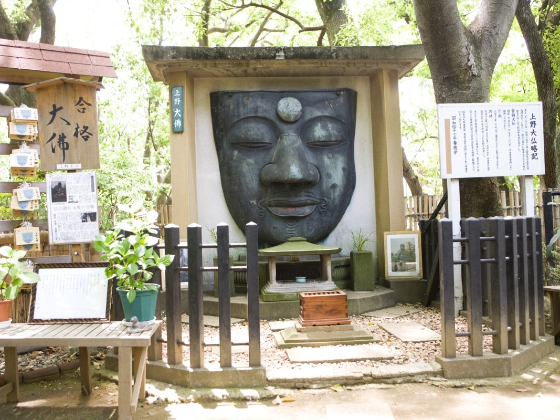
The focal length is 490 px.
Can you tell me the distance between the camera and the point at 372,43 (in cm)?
1092

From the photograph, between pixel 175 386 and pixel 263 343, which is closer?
pixel 175 386

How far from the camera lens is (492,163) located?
5.53m

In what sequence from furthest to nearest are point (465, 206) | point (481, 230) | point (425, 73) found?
point (425, 73), point (465, 206), point (481, 230)

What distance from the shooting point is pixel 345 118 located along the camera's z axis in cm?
693

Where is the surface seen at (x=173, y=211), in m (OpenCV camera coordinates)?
(-1.43, 0.02, 6.55)

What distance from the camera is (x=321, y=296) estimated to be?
15.9ft

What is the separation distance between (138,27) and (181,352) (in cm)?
837

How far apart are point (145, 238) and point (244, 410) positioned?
142 cm

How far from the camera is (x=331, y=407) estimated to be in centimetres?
348

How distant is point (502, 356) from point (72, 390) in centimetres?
355

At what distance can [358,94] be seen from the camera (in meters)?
7.27

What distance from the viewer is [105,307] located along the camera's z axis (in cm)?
377

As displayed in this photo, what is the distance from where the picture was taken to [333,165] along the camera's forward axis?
268 inches

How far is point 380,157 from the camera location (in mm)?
7003

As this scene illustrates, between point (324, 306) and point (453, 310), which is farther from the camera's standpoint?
point (324, 306)

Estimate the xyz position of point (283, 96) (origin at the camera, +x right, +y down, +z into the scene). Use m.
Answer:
(0.05, -1.59, 6.80)

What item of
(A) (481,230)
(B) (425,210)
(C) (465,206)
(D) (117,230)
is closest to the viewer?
(D) (117,230)

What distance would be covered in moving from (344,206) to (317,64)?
200 centimetres

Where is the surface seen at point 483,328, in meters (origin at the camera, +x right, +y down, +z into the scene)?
(2.26, 1.32, 5.42)

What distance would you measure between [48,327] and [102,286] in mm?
485

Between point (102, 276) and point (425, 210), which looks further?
point (425, 210)

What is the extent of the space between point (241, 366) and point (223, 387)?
0.22 meters
